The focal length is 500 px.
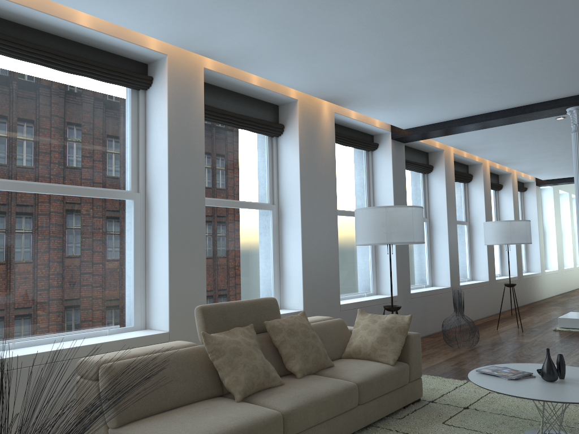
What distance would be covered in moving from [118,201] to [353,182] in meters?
3.68

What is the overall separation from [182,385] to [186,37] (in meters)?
2.59

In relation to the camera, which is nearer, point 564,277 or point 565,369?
point 565,369

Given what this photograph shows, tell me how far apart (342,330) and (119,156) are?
8.04 ft

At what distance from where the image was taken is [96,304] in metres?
3.98

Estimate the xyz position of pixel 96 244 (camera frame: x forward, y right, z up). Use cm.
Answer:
(402, -154, -22)

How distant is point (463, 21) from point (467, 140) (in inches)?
171

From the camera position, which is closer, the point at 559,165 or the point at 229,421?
the point at 229,421

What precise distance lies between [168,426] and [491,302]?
852 cm

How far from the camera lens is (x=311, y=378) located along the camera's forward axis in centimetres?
357

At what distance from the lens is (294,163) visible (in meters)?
5.59

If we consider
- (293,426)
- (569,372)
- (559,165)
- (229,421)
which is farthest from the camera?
(559,165)

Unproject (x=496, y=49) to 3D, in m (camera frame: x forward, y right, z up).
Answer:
(4.31, 1.78, 1.44)

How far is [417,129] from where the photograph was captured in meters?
6.92

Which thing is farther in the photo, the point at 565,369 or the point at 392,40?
the point at 392,40

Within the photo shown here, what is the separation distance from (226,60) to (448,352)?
4433 mm

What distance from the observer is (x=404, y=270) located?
7.20m

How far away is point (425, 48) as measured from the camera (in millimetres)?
4261

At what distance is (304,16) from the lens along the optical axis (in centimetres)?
362

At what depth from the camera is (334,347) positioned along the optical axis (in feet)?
13.9

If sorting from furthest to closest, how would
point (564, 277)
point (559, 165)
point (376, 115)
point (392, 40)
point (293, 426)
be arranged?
1. point (564, 277)
2. point (559, 165)
3. point (376, 115)
4. point (392, 40)
5. point (293, 426)

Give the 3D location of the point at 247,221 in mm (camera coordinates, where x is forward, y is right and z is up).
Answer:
(5329, -448, -45)

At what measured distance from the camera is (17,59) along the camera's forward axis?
3.66 m
